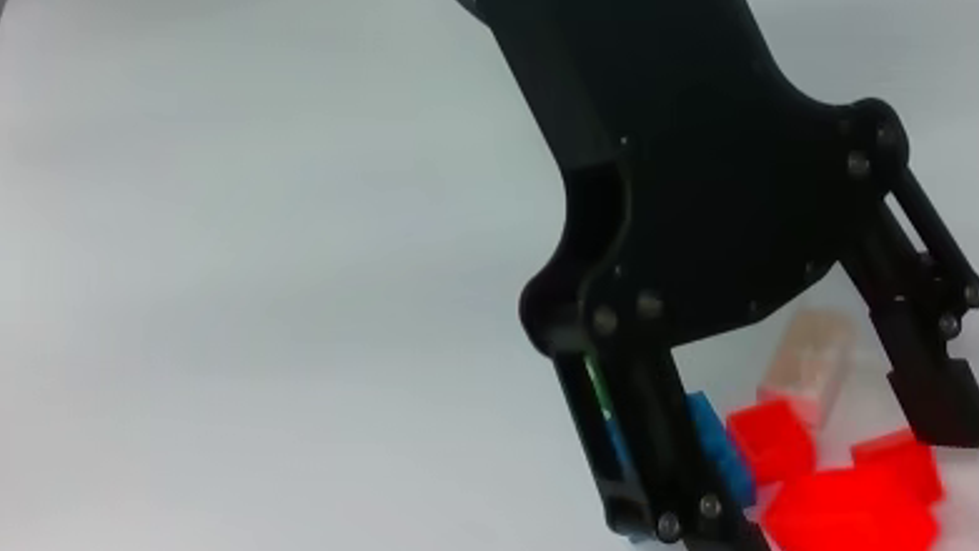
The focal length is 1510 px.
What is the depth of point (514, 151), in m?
0.485
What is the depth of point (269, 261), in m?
0.458
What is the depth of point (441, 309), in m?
0.430
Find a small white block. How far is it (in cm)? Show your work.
Location: (809, 364)
Edges: (777, 348), (843, 378)
Size in pixels = √((843 - 777)² + (378 - 348)²) = 72 px
Physical size ≈ 1.8 cm
Distance from the camera = focal length · physical size / size in pixels = 1510 · 1.8 / 72 = 37.8 cm
